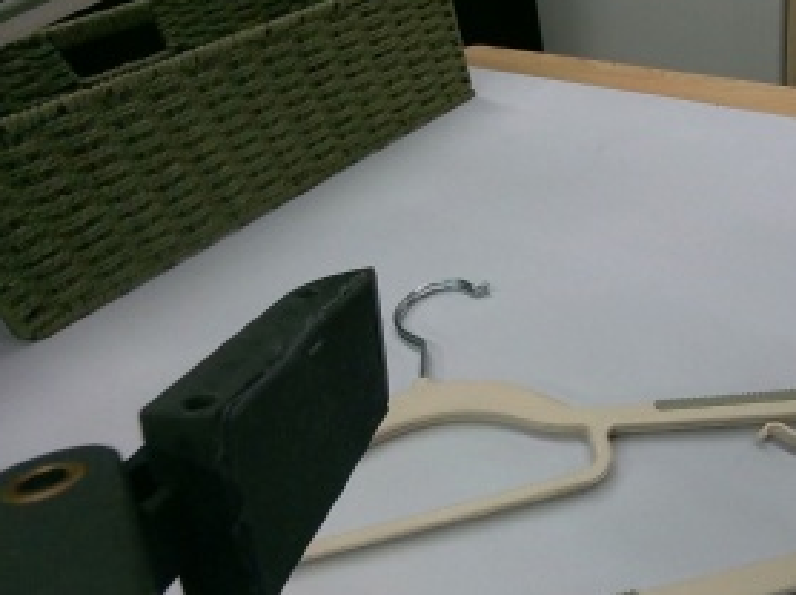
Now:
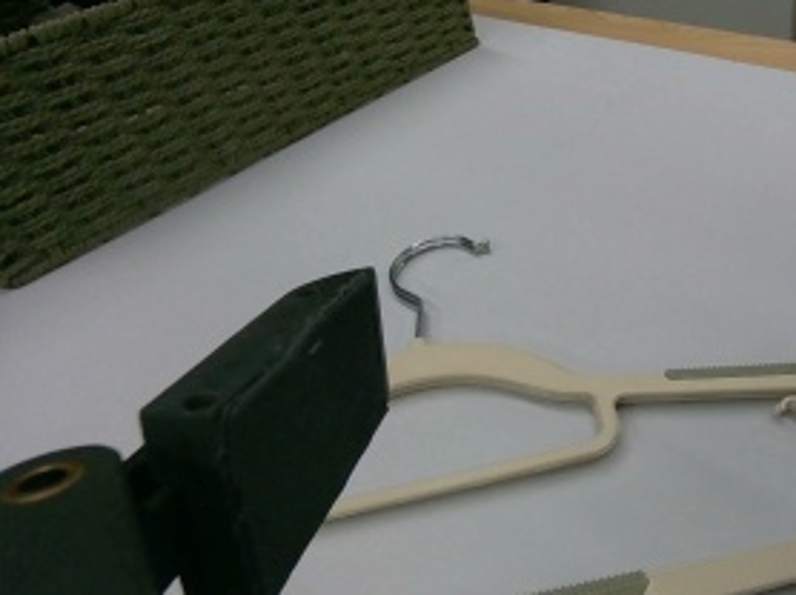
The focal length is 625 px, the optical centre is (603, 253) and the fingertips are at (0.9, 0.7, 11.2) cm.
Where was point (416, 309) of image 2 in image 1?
[420, 350]
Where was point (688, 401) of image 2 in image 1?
[677, 430]
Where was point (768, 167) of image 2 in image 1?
[751, 207]
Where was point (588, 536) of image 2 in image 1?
[584, 559]
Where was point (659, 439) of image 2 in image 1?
[650, 466]
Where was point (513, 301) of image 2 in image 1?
[512, 340]
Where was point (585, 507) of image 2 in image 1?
[581, 533]
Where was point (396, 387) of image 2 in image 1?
[401, 419]
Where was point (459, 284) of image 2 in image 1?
[460, 325]
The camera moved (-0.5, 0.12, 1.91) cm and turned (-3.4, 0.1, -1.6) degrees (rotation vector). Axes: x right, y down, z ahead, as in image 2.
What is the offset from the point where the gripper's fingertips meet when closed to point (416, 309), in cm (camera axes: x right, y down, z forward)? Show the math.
In image 1: (420, 350)
Lens distortion: small
Without the rotation = (420, 350) rotated by (3.4, -0.1, 1.6) degrees = (418, 307)
Disparity in x = 418 - 416 = 2 px, too small to triangulate
Estimated depth ≈ 30.1 cm
Right of the camera = (x - centre x) × depth / focal length = (416 - 603) × 30.1 / 625 = -9.0 cm
Down from the camera = (y - centre y) × depth / focal length = (309 - 253) × 30.1 / 625 = 2.7 cm
Offset = (right, down, depth) - fingertips = (-9.0, 2.7, 30.1) - (0.9, 0.7, 11.2) = (-9.9, 2.0, 18.9) cm
Between the fingers? no
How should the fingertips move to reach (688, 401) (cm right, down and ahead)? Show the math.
In image 1: (677, 430)
Lens distortion: small
Without the rotation = (677, 430) rotated by (3.4, -0.1, 1.6) degrees = (670, 392)
Disparity in x = 670 - 688 = -18 px
Pixels from centre = 670 - 603 = 67 px
Depth = (focal length × move right - pixels from centre × move ahead) / disparity = (625 × (-0.5) - 67 × 1.91) / (-18) = (-312.5 - 127.97) / (-18) = -440.47 / (-18) = 24.5 cm
Right of the camera = (x - centre x) × depth / focal length = (688 - 603) × 24.5 / 625 = 3.3 cm
Down from the camera = (y - centre y) × depth / focal length = (401 - 253) × 24.5 / 625 = 5.8 cm
Offset = (right, down, depth) - fingertips = (3.3, 5.8, 24.5) - (0.9, 0.7, 11.2) = (2.4, 5.1, 13.3) cm
Between the fingers? no
